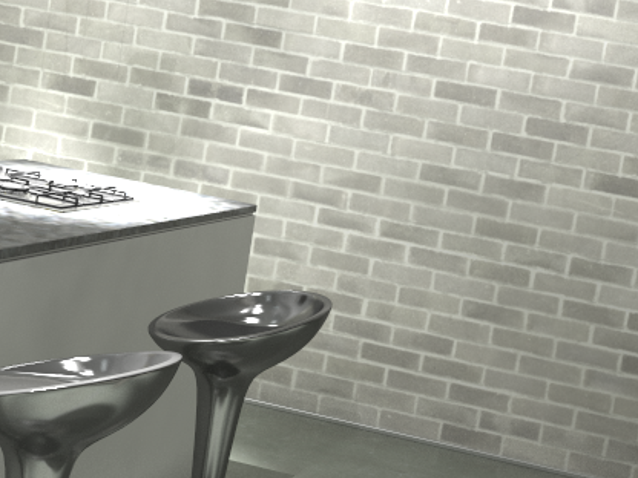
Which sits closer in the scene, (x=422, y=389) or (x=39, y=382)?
(x=39, y=382)

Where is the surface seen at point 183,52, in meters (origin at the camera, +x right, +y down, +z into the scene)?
(-0.57, -0.80, 5.90)

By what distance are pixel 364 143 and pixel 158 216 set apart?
5.59ft

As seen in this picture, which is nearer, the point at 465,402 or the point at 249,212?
the point at 249,212

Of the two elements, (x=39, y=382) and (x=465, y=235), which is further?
(x=465, y=235)

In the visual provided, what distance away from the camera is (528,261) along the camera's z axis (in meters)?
5.49

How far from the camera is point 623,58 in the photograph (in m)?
5.29

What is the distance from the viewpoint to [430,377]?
567 cm

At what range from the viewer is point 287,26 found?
5.73 metres

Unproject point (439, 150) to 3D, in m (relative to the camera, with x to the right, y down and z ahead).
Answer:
(0.50, -0.36, 5.57)

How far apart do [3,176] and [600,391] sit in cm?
253

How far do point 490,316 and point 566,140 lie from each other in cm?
79

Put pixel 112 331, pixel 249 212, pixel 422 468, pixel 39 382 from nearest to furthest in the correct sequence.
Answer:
pixel 39 382, pixel 112 331, pixel 249 212, pixel 422 468

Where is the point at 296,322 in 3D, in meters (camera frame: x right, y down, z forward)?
(-0.05, 0.21, 3.54)

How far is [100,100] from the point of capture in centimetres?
604

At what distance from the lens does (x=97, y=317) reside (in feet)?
12.4

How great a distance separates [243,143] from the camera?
5844 mm

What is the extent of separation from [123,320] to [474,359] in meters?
2.05

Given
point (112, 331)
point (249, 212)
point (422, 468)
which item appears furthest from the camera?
point (422, 468)

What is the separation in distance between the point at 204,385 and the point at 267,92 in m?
2.55

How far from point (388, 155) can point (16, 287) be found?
2.54 meters

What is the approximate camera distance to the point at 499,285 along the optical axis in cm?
554

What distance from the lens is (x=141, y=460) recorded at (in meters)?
4.27
